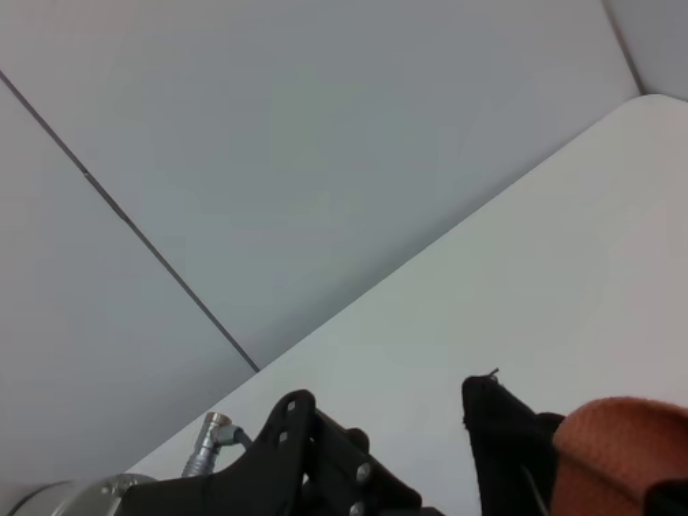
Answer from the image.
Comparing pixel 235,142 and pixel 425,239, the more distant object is pixel 425,239.
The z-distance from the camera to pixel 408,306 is 0.645 meters.
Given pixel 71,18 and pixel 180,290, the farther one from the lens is pixel 180,290.
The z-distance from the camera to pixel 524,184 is 0.690 meters.
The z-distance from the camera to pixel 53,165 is 0.574 meters.
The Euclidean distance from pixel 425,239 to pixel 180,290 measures 0.211 meters.
